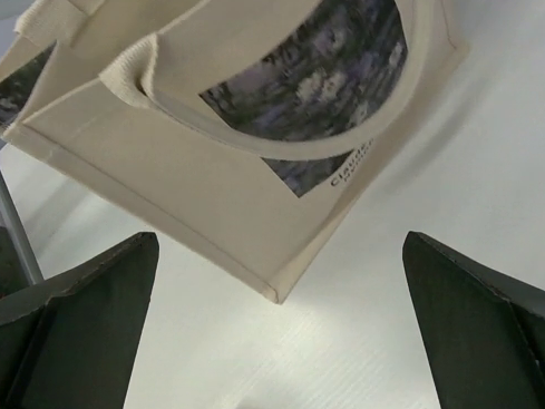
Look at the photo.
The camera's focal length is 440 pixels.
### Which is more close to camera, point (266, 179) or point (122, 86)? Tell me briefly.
point (122, 86)

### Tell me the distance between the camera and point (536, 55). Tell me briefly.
About 44.4 centimeters from the camera.

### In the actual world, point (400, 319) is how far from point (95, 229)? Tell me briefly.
Around 44.6 centimeters, point to point.

